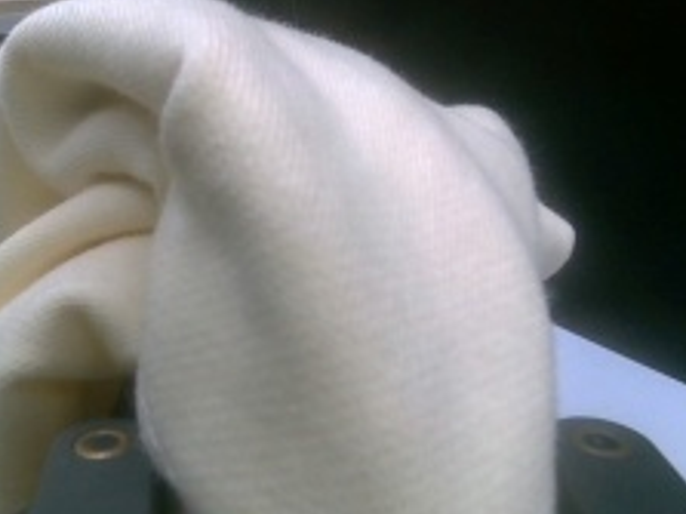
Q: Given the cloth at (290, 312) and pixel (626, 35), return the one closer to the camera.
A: the cloth at (290, 312)
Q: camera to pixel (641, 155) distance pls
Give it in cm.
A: 112.1 centimetres
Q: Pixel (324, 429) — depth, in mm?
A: 63 millimetres
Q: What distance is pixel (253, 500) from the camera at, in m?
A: 0.064 metres
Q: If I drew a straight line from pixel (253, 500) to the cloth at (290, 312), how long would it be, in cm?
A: 1.9 centimetres
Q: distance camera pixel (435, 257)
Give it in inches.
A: 2.7 inches
